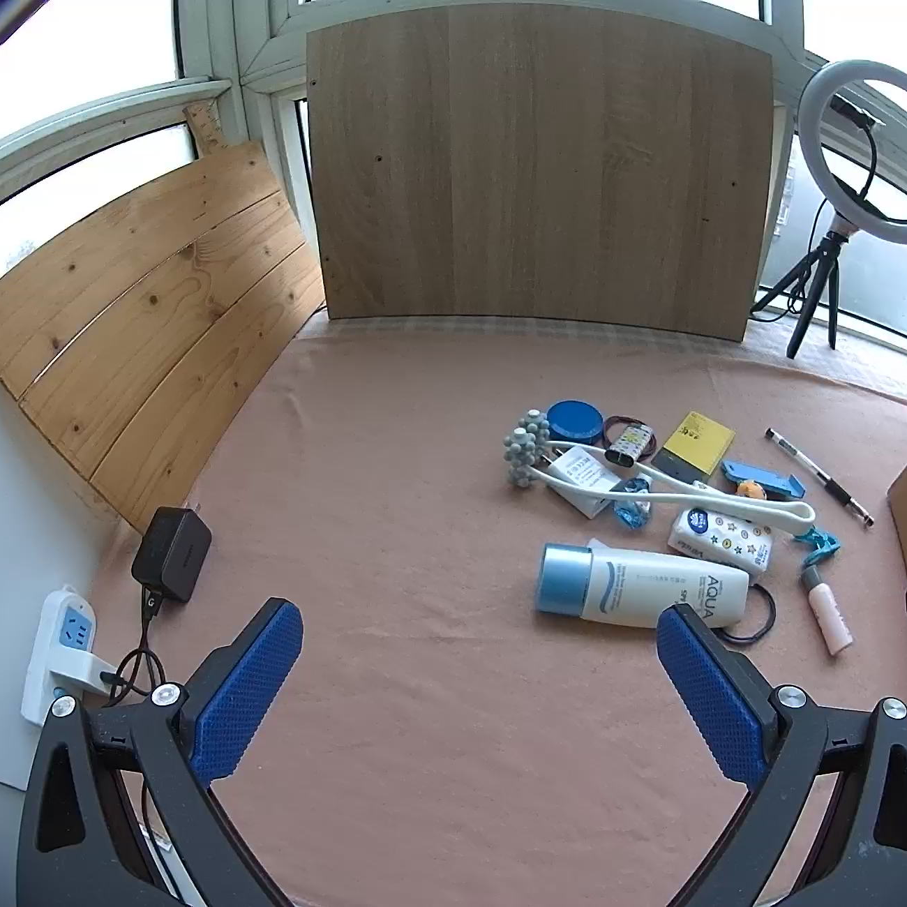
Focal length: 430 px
<question>In a mirrored copy of this image, which would be further right, the black power adapter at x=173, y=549 or the round blue lid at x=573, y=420? Format: JSON</question>
<answer>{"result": "the black power adapter"}</answer>
<question>In a photo editor, should I drag the black power adapter right or left to bring it horizontally closer to the blue cap at x=565, y=565? Format: JSON</question>
<answer>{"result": "right"}</answer>
